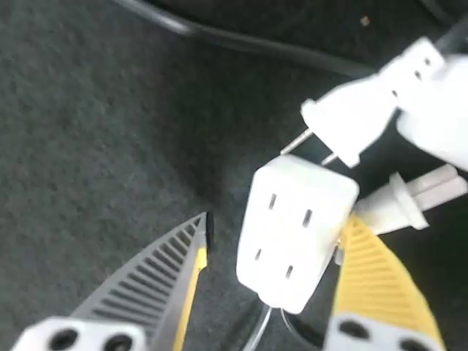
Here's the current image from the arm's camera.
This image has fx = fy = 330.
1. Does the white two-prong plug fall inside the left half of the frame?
No.
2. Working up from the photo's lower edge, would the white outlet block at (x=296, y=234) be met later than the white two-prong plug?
No.
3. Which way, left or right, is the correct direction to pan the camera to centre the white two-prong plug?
Right.
